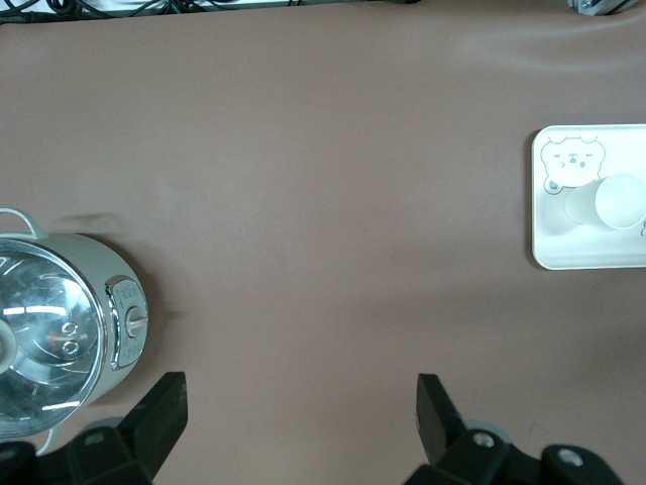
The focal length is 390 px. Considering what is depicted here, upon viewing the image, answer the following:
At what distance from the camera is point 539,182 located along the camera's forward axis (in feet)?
1.986

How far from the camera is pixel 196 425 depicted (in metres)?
0.609

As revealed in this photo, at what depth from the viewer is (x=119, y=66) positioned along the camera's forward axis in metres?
0.587

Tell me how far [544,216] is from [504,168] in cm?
9.9

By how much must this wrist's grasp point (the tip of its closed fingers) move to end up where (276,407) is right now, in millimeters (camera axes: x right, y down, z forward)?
(-68, 189, 447)

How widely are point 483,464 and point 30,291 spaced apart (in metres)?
0.613

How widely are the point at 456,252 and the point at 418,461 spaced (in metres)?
0.338

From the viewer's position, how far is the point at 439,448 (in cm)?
11.9

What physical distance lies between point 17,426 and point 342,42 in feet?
2.231

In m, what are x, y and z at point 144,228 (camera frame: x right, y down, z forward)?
(-0.278, -0.028, 0.597)

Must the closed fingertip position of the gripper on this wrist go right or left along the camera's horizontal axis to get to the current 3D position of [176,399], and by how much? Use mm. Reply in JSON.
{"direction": "left", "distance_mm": 44}

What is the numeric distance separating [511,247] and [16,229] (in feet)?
2.500

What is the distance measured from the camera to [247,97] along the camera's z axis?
59.3cm

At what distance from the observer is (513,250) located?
611mm

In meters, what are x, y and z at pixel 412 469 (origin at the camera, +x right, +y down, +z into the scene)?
(0.137, 0.354, 0.619)

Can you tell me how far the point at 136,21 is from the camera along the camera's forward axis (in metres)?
0.586

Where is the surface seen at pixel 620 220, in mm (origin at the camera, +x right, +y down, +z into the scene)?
(399, -35, 526)

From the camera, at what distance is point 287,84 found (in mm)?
594

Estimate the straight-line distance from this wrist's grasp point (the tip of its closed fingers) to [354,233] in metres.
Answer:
0.451

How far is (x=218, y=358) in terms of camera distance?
606mm

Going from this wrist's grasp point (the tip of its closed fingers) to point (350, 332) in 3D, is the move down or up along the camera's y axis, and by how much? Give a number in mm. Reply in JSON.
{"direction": "down", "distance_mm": 72}

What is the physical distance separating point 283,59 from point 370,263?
33.9cm
